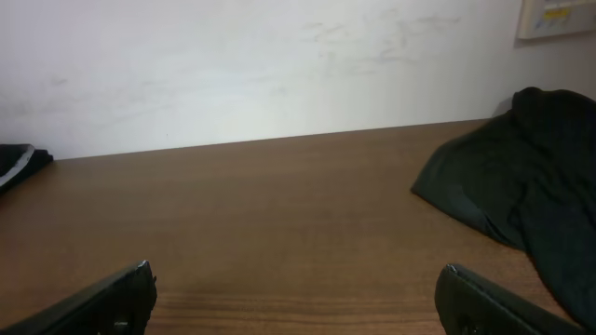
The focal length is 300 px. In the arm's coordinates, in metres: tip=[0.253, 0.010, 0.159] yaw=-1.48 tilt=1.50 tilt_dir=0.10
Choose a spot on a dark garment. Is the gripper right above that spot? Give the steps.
Dark garment: pixel (507, 177)
Going straight down, the gripper lands: below the picture
Error right in the picture ≈ 0.260 m
Error up in the picture ≈ 0.280 m
Picture right, in the arm's axes = (cos(yaw), sin(yaw)) = (cos(-1.48), sin(-1.48)) = (0.091, -0.996)
Picture up, in the arm's axes = (-sin(yaw), cos(yaw)) = (0.996, 0.091)
Move = error right · picture right + error up · picture up = 0.260 · (0.091, -0.996) + 0.280 · (0.996, 0.091) = (0.303, -0.233) m
Target = tip + move = (0.253, 0.010) + (0.303, -0.233) = (0.556, -0.223) m
Length of the move = √(0.303² + (-0.233)²) = 0.382 m
Lined up (within 0.02 m)? 0.382 ≥ 0.02, so no
